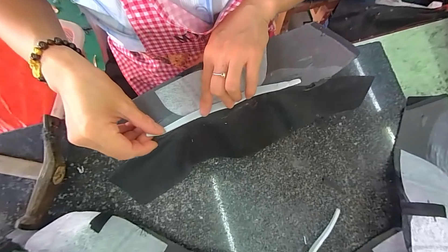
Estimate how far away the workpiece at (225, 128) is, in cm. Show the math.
Endpoints: (122, 189), (371, 76)
True size ~ 36.3 cm
Size in the image = sqrt((371 - 122)**2 + (189 - 76)**2) = 273 px
Focal length ~ 210 px
Depth = focal length * true size / size in the image = 210 * 36.3 / 273 = 27.9 cm
